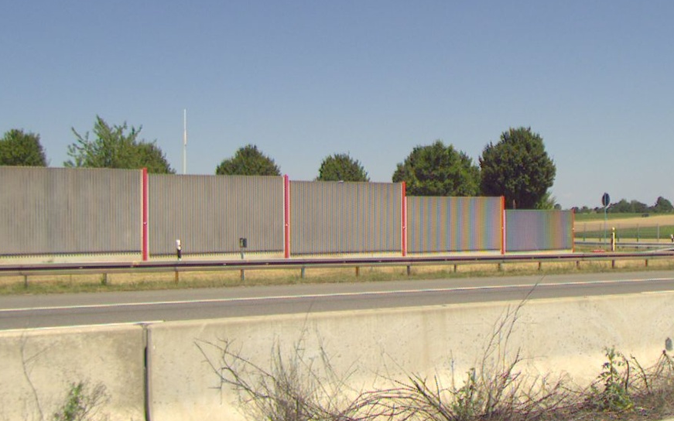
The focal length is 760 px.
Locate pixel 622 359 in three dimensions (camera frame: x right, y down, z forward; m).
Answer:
(2.37, 1.19, 6.27)

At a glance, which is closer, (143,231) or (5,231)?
(5,231)

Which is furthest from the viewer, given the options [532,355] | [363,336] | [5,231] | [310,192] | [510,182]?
[510,182]

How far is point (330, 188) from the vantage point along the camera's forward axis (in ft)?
110

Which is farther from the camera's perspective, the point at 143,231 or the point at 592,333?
the point at 143,231

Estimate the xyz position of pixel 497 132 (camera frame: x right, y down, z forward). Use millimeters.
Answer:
(15082, -7060, 71321)

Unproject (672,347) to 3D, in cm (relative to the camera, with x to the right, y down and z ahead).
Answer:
(302, 118, 680)

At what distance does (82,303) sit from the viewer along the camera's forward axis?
14760 mm

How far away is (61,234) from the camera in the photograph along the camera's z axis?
2803cm

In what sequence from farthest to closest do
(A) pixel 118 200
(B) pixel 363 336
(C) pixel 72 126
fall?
(C) pixel 72 126
(A) pixel 118 200
(B) pixel 363 336

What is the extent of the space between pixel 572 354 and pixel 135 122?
5215 centimetres

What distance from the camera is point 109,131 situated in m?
55.3

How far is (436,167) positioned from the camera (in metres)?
56.1

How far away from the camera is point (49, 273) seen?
78.4ft

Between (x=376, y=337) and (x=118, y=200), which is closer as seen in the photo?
(x=376, y=337)

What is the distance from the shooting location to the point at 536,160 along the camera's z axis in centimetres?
6940

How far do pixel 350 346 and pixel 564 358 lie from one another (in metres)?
2.01

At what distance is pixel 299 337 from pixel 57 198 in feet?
82.1

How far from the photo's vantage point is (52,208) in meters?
27.9

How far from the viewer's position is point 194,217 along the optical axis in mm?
30523

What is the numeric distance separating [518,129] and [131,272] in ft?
170

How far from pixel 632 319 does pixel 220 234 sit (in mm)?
25518

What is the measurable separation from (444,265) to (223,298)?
1179cm
